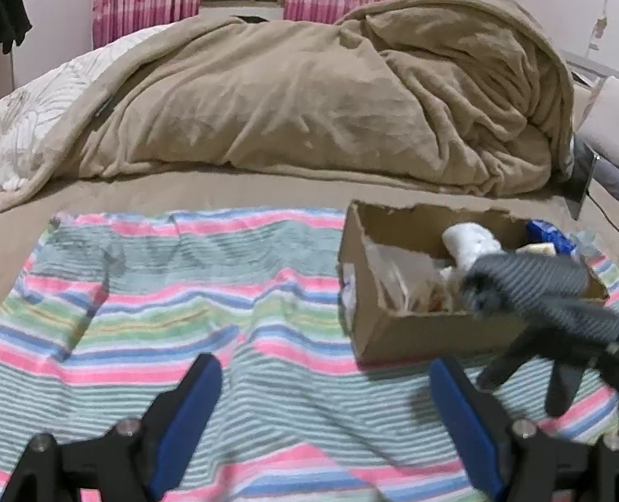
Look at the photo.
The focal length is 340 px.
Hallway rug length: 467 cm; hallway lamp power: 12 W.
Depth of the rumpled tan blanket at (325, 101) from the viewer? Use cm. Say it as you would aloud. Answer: forty-six centimetres
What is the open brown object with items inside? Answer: It is a cardboard box.
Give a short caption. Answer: Robot gripper working on a bed
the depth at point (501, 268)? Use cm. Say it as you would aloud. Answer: fourteen centimetres
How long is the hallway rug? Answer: The hallway rug is 467 cm long.
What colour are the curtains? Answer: The curtains are pink.
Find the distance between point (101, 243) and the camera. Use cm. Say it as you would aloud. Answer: twenty-seven centimetres
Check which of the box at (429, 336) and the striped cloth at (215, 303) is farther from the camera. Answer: the striped cloth
